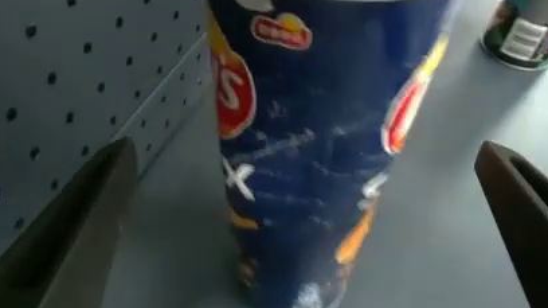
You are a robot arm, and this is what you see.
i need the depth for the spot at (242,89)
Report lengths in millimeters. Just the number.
129
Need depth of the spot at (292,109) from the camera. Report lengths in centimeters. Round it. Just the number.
13
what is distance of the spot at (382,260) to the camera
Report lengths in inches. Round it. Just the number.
11
